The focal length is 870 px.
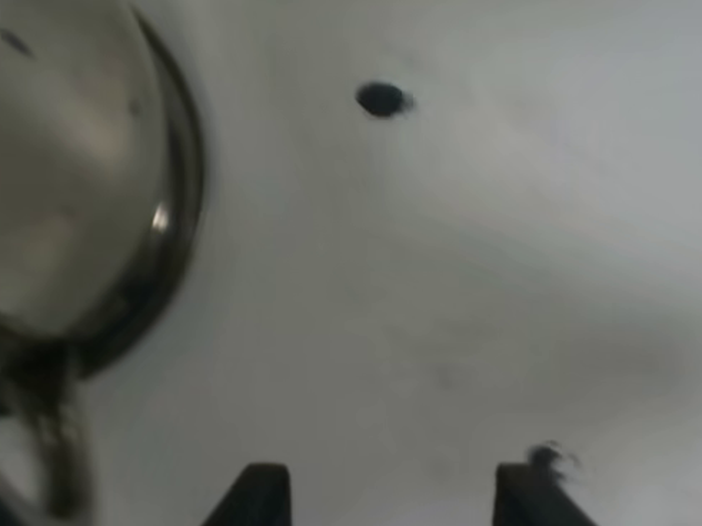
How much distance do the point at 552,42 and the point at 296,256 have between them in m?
0.082

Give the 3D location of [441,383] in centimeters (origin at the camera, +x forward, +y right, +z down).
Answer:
(19.1, 2.0, 2.7)

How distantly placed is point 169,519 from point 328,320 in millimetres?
53

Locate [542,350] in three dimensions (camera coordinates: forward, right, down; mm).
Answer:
(193, 43, 20)

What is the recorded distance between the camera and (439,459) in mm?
186

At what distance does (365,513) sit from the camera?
0.183 metres

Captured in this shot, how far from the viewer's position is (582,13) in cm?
21.5

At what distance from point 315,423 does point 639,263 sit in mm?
82

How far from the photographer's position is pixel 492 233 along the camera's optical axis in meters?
0.200

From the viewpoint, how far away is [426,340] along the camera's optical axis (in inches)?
7.61

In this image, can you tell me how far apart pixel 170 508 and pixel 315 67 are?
0.349 feet

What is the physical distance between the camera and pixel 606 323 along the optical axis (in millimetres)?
194

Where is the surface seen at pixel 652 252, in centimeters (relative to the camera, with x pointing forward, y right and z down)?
(19.9, 6.9, -0.2)

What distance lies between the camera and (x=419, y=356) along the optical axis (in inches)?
7.57

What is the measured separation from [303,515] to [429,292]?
0.056 m

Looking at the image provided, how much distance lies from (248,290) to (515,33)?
0.298ft

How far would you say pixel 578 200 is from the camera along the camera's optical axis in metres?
0.202

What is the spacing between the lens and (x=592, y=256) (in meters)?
0.198
